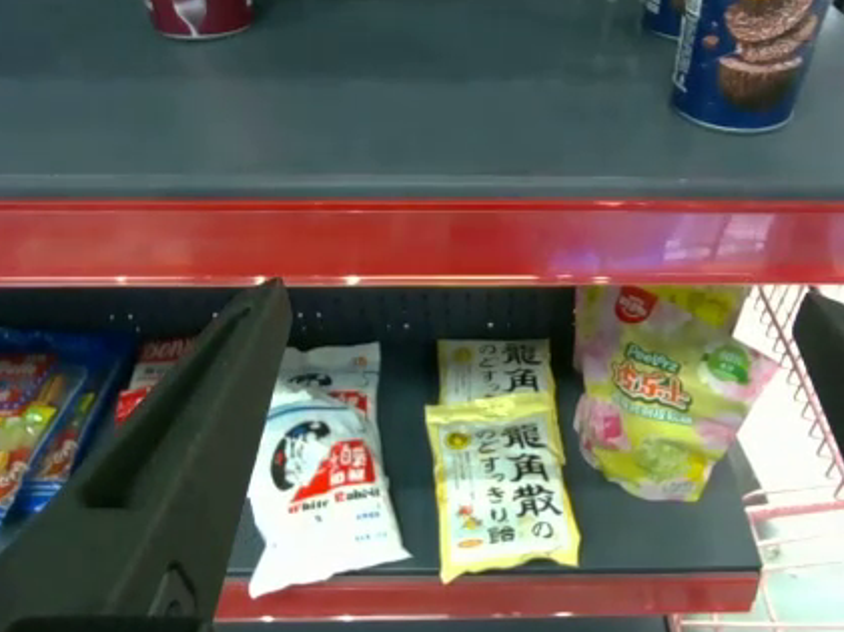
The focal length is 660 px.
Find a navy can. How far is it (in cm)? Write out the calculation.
Location: (754, 7)
Opposite edges: (682, 32), (811, 54)
Span in the image = √((811 - 682)² + (54 - 32)²) = 131 px
True span ≈ 6.2 cm
Depth = focal length × true span / span in the image = 660 × 6.2 / 131 = 31.2 cm
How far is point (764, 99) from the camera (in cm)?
33.1
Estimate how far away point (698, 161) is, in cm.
31.9
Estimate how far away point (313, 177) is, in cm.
30.1
